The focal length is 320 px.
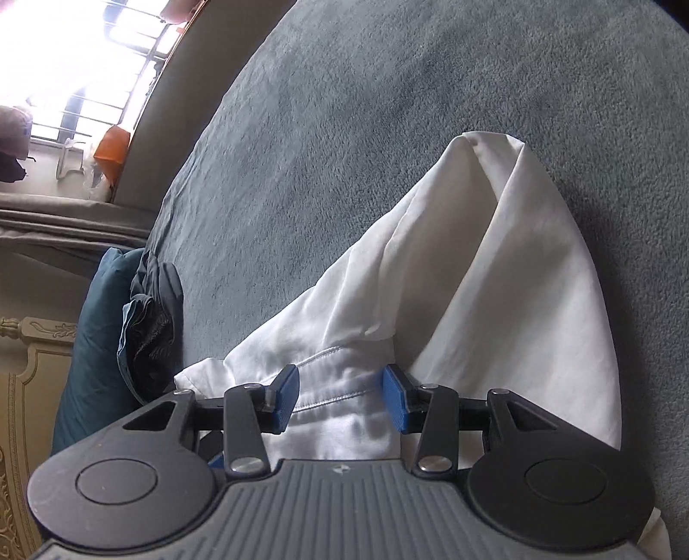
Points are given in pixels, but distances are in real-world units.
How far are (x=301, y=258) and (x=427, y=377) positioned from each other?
16.0 centimetres

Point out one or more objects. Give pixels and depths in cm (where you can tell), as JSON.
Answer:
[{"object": "cream headboard", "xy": [26, 409]}, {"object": "teal pillow", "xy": [90, 366], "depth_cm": 62.0}, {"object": "barred window", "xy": [86, 64]}]

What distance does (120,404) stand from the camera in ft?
2.03

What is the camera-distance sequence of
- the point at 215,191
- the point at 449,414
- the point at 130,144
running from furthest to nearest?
the point at 130,144 > the point at 215,191 > the point at 449,414

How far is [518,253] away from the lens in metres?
0.10

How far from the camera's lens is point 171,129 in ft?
3.56

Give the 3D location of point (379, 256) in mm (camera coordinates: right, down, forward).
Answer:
(15, -16, 130)

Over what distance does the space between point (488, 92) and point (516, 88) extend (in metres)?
0.02

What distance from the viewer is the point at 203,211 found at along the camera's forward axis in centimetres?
46.6

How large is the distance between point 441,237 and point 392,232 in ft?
0.07

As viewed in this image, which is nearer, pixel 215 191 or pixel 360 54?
pixel 360 54

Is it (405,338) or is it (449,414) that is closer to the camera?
(449,414)

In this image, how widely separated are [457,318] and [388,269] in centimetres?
3.4

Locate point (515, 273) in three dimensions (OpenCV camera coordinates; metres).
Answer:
(0.064, -0.009, 0.106)

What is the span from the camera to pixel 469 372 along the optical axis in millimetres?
121

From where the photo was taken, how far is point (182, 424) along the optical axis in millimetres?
67

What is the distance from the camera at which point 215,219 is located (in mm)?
420

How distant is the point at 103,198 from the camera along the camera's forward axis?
1.25m
